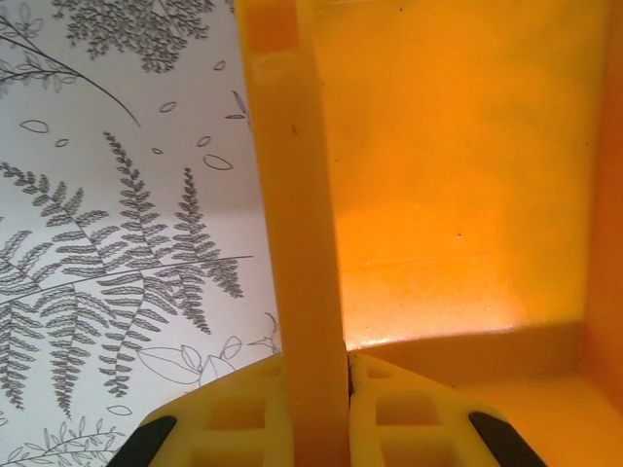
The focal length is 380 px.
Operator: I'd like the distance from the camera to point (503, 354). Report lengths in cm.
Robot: 15.1 cm
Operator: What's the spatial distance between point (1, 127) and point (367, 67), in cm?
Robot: 12.1 cm
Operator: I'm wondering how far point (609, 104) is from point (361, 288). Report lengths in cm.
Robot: 10.4 cm
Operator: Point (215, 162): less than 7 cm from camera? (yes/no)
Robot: no
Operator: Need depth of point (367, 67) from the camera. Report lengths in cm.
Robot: 12.2 cm
